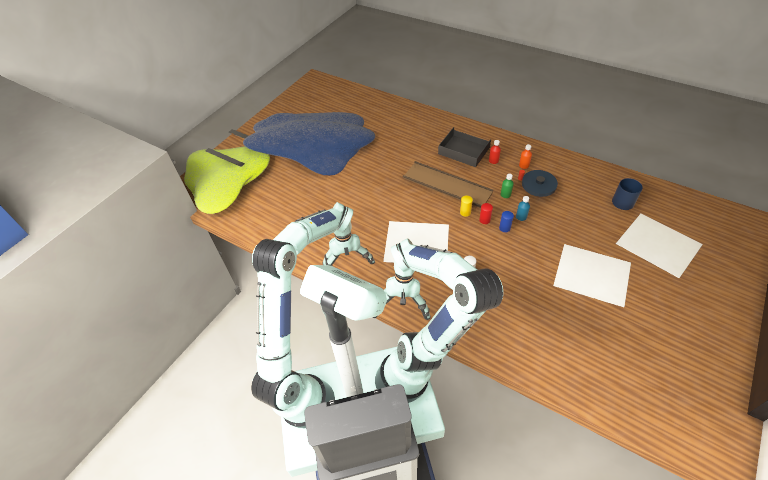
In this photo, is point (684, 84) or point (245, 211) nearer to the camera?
point (245, 211)

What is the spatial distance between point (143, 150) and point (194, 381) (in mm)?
1262

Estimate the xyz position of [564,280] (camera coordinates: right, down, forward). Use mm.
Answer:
(759, 170, 2031)

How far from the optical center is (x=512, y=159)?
8.278 ft

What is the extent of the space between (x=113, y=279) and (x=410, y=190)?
55.83 inches

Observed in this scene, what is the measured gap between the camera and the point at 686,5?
370.8 cm

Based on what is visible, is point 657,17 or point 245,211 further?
point 657,17

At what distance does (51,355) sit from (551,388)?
2.001 metres

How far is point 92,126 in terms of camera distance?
7.381 ft

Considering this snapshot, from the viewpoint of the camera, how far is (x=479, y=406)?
8.058 ft

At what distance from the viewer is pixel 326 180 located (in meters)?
2.492

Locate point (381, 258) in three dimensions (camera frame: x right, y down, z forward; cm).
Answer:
(-1.1, 8.3, 215.5)

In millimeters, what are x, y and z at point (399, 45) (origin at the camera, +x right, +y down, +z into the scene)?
(152, -1903, 4726)

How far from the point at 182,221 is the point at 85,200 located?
0.467 meters

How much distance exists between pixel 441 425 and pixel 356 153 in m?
1.538

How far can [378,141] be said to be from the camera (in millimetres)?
2669

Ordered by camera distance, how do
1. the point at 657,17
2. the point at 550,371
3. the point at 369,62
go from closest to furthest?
1. the point at 550,371
2. the point at 657,17
3. the point at 369,62

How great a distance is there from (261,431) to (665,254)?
207.2 centimetres

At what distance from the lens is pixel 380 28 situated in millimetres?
4956

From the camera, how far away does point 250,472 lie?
2311 mm

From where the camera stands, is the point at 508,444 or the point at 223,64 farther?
the point at 223,64

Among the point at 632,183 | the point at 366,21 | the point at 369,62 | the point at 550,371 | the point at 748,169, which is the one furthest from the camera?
the point at 366,21

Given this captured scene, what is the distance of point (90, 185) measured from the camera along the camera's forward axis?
1.992m
